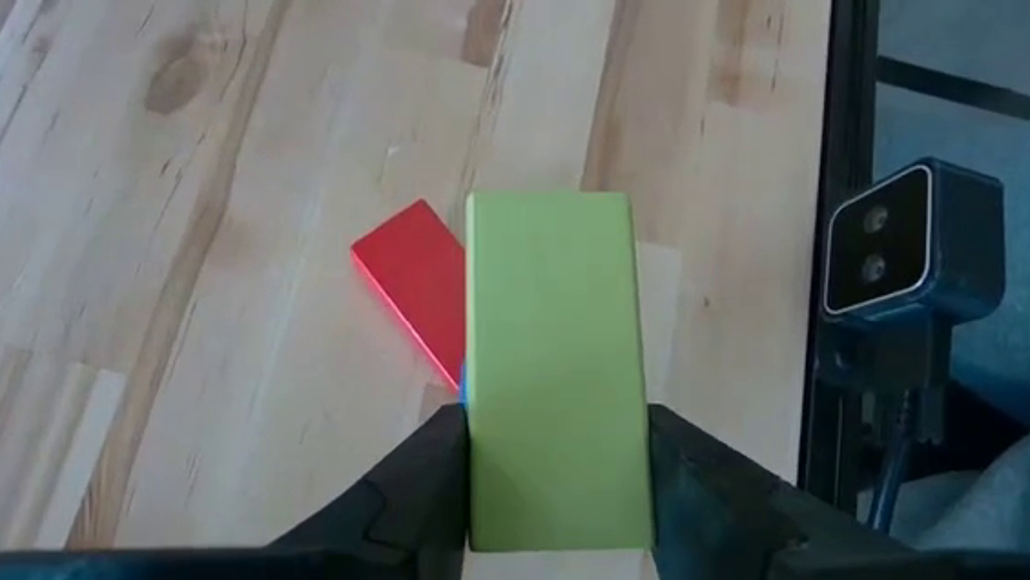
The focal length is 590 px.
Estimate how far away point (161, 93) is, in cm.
21.4
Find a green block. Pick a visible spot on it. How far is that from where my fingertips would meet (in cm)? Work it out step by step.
Where the fingertips would meet: pixel (558, 436), depth ≈ 11.0 cm
Green block: pixel (558, 420), depth ≈ 9.6 cm
Forward = object depth - fingertip depth = 9.6 - 11.0 = -1.4 cm
Right of the fingertips ≈ -0.1 cm
Down from the fingertips ≈ -0.5 cm
Distance = √(forward² + right² + down²) = √((-1.4)² + (-0.1)² + (-0.5)²) = 1.5 cm
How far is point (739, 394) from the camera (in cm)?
21.2
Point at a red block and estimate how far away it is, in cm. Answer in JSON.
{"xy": [409, 256], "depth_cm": 19.5}
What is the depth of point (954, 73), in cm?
138.1
